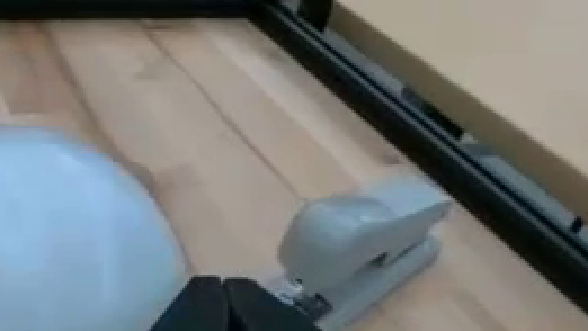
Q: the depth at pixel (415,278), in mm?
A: 357 millimeters
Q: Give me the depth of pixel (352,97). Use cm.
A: 49 centimeters
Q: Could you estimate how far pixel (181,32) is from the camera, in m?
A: 0.52 meters
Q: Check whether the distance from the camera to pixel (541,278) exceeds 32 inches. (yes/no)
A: no
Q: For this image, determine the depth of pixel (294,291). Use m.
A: 0.31 meters
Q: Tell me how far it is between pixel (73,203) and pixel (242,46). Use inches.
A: 17 inches
